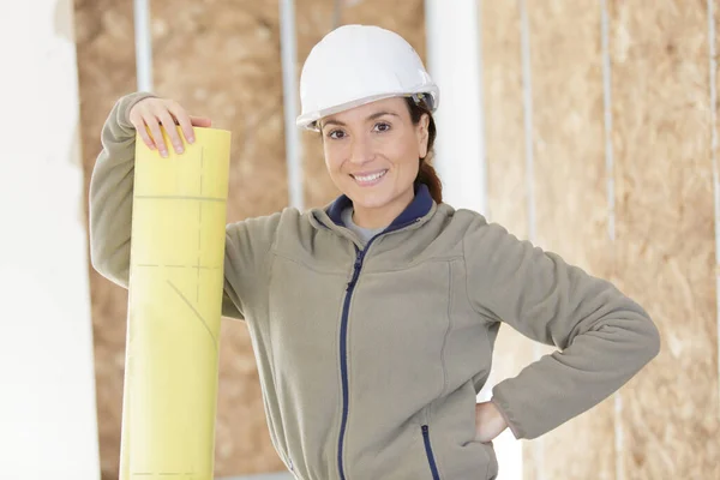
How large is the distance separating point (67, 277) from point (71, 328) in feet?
0.71

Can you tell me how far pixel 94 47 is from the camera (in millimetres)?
3812

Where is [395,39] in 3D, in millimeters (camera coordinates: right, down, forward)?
(75, -424, 1812)

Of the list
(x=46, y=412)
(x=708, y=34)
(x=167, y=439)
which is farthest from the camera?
(x=46, y=412)

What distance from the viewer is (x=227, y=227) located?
1939 millimetres

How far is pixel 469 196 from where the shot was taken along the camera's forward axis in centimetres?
406

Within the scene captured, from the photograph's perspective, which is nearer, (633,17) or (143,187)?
(143,187)

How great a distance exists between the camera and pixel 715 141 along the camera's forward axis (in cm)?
262

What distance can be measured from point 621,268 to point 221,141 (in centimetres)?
172

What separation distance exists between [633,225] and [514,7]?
1.20 m

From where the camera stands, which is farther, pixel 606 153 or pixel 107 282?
pixel 107 282

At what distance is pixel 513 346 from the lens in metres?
3.70

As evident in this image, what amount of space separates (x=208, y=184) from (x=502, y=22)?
2.34m

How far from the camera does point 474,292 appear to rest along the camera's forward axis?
1.75 meters

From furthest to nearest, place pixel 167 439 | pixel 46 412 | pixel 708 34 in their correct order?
pixel 46 412
pixel 708 34
pixel 167 439

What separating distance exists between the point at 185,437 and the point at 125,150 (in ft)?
1.92

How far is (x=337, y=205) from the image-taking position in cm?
194

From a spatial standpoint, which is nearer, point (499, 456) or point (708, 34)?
point (708, 34)

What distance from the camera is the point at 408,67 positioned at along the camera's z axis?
1.82 m

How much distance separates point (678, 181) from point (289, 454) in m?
1.61

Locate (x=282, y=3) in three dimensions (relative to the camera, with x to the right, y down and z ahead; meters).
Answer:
(-0.37, -1.13, 4.09)

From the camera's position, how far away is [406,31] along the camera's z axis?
14.1ft

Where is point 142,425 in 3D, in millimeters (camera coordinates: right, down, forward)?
(-423, 360, 1668)
